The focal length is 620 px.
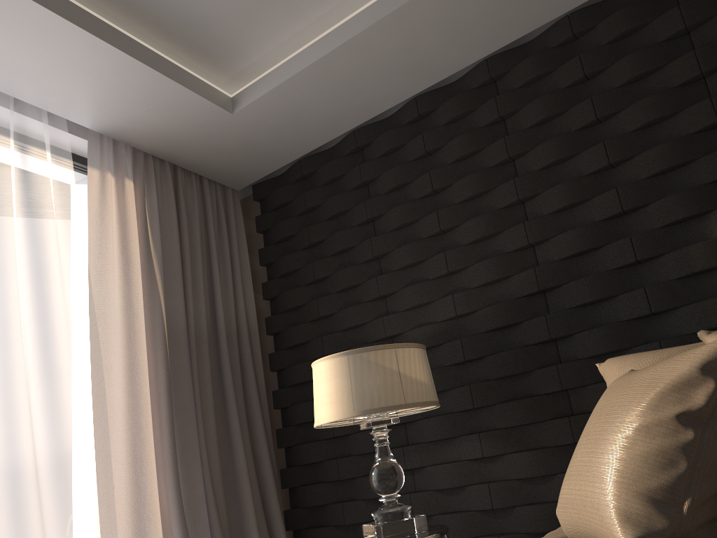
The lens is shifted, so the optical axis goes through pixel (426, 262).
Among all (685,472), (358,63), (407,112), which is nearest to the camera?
(685,472)

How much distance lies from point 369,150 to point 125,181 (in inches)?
45.9

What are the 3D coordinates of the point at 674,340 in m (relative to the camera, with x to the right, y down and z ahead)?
(0.87, 0.27, 2.16)

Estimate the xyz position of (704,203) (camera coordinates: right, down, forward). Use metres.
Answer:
(0.98, -0.21, 2.18)

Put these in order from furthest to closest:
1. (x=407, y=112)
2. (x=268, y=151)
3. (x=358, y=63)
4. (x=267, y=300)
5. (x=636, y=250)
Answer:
(x=267, y=300), (x=268, y=151), (x=407, y=112), (x=358, y=63), (x=636, y=250)

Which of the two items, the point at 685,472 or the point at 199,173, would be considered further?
the point at 199,173

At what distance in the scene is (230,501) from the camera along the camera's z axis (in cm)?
291

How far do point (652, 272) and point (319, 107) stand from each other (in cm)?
170

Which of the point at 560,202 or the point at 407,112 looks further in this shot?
the point at 407,112

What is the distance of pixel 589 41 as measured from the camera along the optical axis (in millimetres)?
2547

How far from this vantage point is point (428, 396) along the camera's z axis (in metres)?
2.16

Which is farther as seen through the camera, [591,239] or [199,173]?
[199,173]

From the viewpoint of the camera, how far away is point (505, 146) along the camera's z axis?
105 inches

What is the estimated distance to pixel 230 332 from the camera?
10.7ft

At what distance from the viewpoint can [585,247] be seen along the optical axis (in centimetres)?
239

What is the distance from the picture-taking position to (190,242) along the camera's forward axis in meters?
3.22

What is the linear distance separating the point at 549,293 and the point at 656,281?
422 mm

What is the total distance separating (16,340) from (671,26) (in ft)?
8.87

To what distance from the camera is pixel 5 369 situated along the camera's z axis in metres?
2.22

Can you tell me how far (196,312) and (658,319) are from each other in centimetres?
218

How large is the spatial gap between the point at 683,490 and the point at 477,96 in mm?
2095

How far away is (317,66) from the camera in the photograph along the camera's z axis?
2.64 metres

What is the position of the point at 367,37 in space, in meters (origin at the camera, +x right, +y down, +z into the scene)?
(-0.24, -0.92, 2.52)
